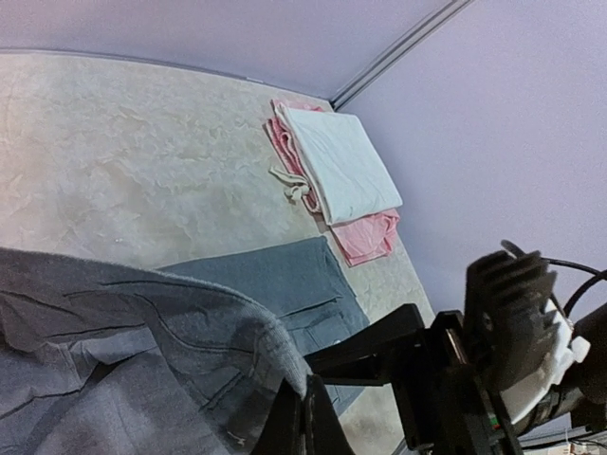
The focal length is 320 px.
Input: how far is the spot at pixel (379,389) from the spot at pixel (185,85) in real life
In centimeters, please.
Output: 56.6 centimeters
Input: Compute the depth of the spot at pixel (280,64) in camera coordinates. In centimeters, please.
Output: 60.7 centimeters
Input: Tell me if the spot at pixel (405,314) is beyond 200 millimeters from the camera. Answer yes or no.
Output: no
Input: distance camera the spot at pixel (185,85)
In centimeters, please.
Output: 46.3 centimeters
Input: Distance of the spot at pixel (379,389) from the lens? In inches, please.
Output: 17.4 inches
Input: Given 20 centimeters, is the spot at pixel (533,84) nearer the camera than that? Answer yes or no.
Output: no
